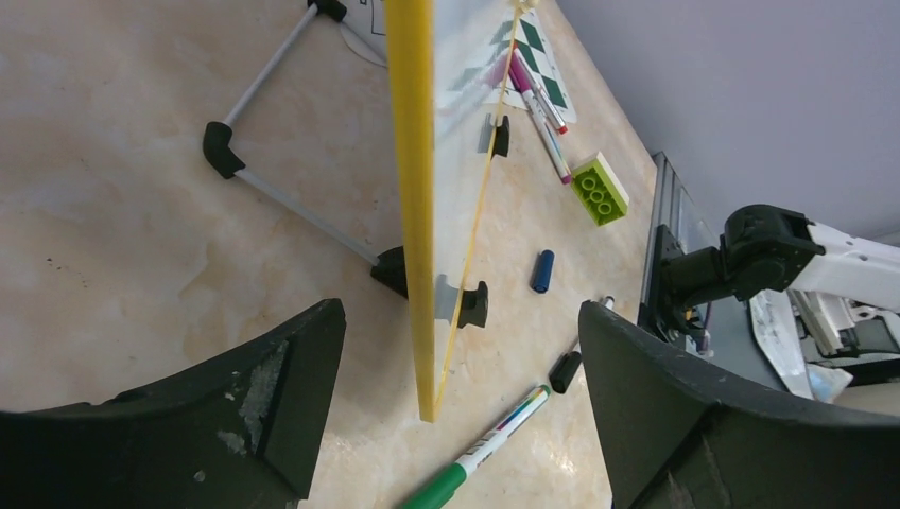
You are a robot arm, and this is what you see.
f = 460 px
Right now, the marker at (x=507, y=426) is 14.9 cm from the gripper tips.
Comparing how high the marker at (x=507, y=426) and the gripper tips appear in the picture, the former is lower.
